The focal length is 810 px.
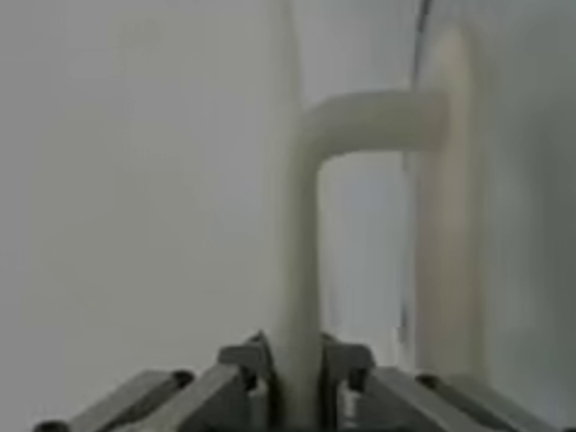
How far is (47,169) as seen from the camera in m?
0.54

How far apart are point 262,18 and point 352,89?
0.14 m

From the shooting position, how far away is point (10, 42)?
0.54m

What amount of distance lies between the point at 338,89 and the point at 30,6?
229mm

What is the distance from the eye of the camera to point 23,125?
0.54m

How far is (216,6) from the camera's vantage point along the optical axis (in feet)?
1.85

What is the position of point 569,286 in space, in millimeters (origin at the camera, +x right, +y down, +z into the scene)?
(93, 23, 272)

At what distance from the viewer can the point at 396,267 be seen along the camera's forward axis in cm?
40.7

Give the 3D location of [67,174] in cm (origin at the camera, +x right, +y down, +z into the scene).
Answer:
(-15.0, -2.9, 53.9)

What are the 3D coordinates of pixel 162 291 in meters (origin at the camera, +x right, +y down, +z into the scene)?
(-0.085, 0.050, 0.544)

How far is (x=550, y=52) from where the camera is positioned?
0.24 meters

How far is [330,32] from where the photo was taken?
478 mm

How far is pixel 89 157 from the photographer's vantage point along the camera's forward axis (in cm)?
54.3

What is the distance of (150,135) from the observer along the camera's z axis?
550 millimetres
